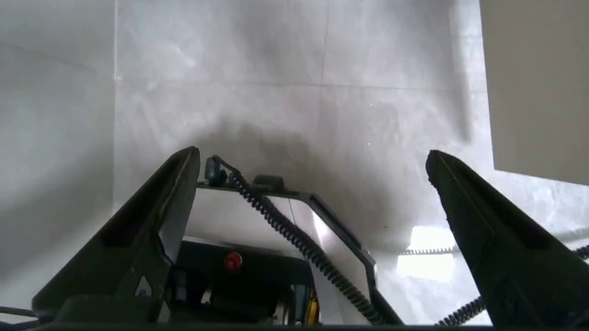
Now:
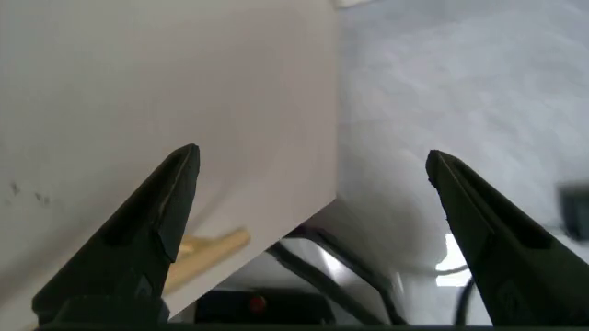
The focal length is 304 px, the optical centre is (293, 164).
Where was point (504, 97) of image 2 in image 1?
out of view
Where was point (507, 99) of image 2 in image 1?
out of view
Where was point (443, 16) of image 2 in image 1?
out of view
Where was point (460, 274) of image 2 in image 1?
hidden
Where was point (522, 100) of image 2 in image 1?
out of view
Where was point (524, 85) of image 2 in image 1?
out of view
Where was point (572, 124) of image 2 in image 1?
out of view
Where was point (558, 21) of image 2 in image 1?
out of view
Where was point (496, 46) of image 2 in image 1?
out of view
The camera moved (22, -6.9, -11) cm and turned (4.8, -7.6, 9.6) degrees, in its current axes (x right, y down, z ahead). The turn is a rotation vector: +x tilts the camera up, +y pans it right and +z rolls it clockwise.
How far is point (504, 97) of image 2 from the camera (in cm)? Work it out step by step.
In image 1: out of view, so can't triangulate
Depth by eye ≈ 63.9 cm
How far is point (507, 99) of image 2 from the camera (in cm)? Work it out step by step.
In image 1: out of view, so can't triangulate
Depth by eye ≈ 63.8 cm
